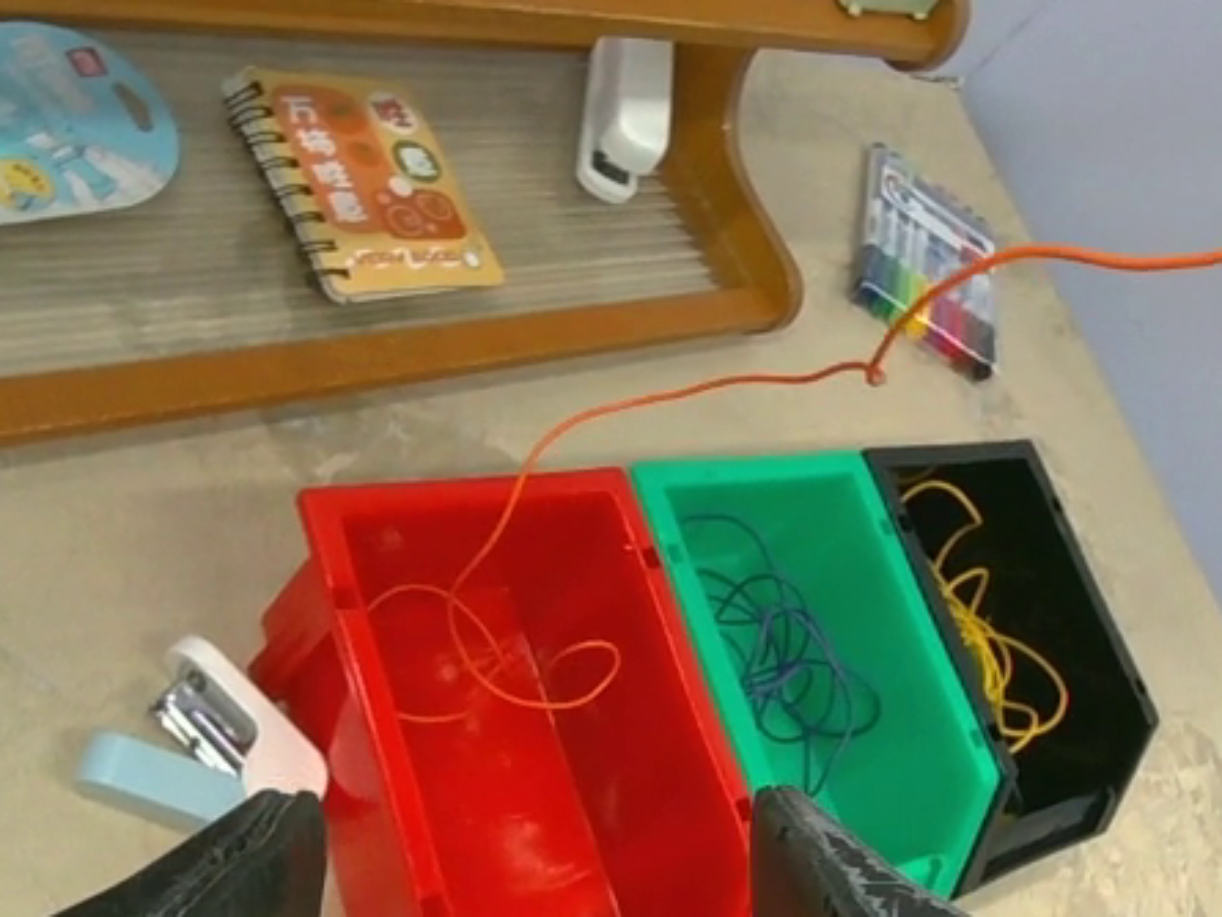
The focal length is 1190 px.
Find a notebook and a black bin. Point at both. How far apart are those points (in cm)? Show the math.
Notebook: pixel (339, 135), depth ≈ 46.5 cm
Black bin: pixel (1042, 602), depth ≈ 54.7 cm
Difference across the image ≈ 35.9 cm
Depth difference = 54.7 - 46.5 = 8.2 cm
Distance = √(difference across the image² + depth difference²) = √(35.9² + 8.2²) = 36.8 cm
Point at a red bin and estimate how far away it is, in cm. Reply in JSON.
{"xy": [531, 825], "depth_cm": 42.2}
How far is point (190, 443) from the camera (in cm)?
41.3
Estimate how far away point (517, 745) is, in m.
0.432
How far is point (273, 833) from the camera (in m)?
0.122
